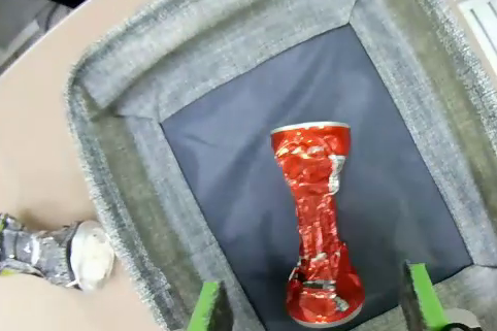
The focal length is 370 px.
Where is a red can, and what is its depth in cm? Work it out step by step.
Location: (318, 235)
Opposite edges: (310, 124), (327, 325)
Span in the image = √((327 - 310)² + (325 - 124)²) = 202 px
Actual span ≈ 12.0 cm
Distance = focal length · actual span / span in the image = 370 · 12.0 / 202 = 22.0 cm
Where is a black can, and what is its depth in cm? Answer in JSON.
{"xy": [36, 251], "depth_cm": 24.3}
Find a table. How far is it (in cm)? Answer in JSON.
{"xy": [31, 121], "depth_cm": 28.3}
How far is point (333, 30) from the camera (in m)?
0.258
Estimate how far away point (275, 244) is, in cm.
26.5
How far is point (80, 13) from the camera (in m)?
0.276
